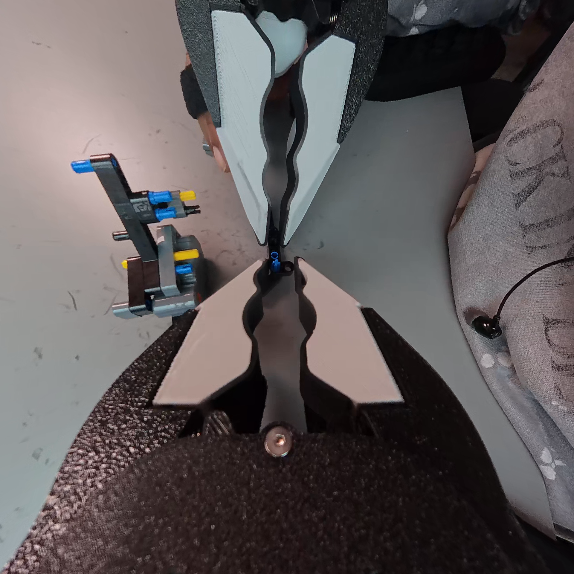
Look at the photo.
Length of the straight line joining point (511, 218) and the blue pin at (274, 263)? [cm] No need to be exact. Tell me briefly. 15cm
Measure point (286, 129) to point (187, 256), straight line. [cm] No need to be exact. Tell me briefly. About 15cm, straight-line.
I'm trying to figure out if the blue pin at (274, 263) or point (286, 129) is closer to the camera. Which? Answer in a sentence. It's the blue pin at (274, 263).
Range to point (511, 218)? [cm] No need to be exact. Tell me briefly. Approximately 15cm.
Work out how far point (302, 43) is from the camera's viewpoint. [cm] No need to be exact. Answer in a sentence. I'd say 13cm.
